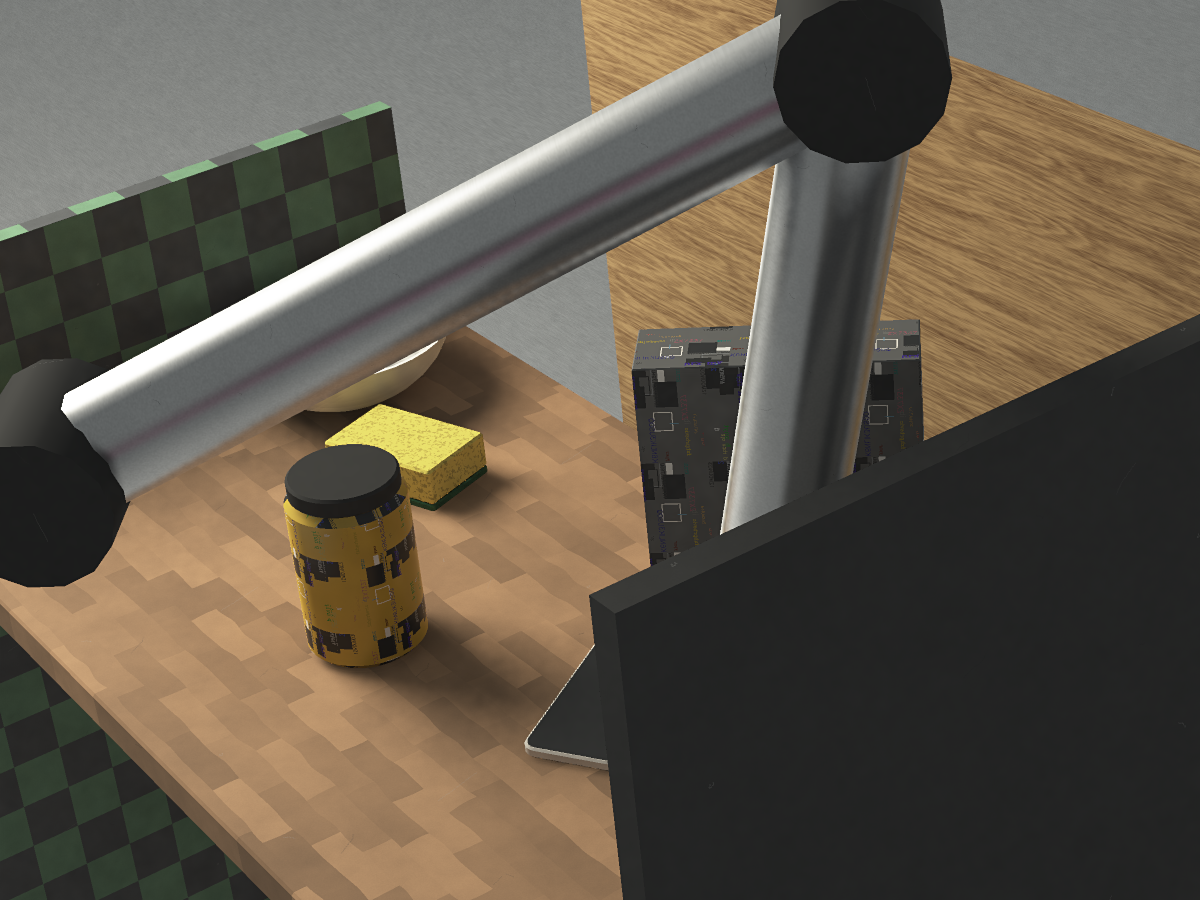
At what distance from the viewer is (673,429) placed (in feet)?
5.402

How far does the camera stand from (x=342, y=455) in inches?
74.72

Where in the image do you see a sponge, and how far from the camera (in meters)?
[421,452], 2.106 meters

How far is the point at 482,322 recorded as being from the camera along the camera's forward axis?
4.192m

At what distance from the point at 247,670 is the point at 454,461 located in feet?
0.887

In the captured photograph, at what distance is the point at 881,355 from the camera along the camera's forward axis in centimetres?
161.4

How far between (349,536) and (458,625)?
14.0 cm

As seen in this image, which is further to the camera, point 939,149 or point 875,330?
point 939,149

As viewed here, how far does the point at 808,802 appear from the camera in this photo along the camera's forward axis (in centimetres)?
127.5

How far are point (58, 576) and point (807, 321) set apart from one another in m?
0.407

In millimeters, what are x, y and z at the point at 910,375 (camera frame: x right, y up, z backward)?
(188, 45, -1611)

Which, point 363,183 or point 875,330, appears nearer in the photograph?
point 875,330

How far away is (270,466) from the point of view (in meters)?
2.183

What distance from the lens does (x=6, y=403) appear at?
4.538ft

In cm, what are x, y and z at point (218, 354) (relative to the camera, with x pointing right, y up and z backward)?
(-19.3, 4.8, -134.4)

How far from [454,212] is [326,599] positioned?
2.005ft

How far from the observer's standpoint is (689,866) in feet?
4.076

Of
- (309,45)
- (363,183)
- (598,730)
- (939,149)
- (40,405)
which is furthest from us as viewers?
(309,45)
